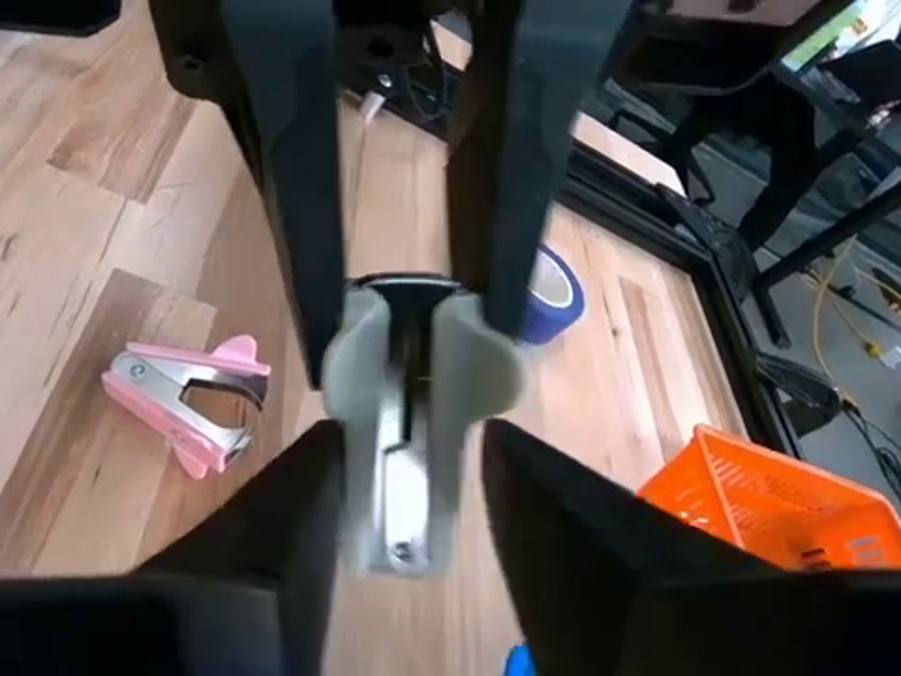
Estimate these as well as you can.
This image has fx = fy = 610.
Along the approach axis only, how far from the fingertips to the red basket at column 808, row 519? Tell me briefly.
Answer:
Something like 18.9 centimetres.
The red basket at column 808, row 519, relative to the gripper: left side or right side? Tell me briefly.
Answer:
Right!
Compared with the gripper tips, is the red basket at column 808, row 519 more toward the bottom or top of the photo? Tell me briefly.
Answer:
The red basket at column 808, row 519 is closer to the bottom edge than the gripper tips.
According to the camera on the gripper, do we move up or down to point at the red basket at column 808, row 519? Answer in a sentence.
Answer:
It has to go down to point at the red basket at column 808, row 519.
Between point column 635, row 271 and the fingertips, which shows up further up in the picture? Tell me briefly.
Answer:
Point column 635, row 271 is further up in the picture.
